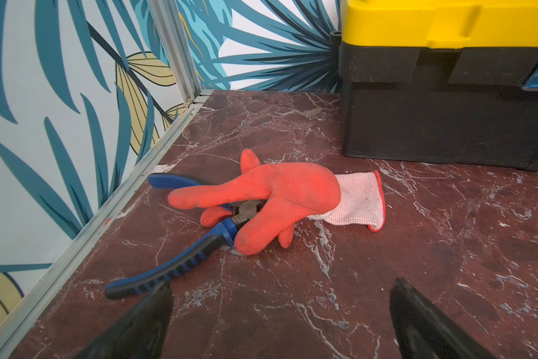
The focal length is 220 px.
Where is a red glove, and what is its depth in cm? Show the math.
Location: (299, 187)
Edges: (269, 164), (285, 247)
Span in the image = √((285 − 269)² + (247 − 164)²) = 85 px
Actual span ≈ 7.7 cm
Depth = focal length × actual span ÷ span in the image = 220 × 7.7 ÷ 85 = 19.9 cm
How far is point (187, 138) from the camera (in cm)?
33.4
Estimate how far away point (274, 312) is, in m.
0.172
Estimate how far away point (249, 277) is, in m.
0.190
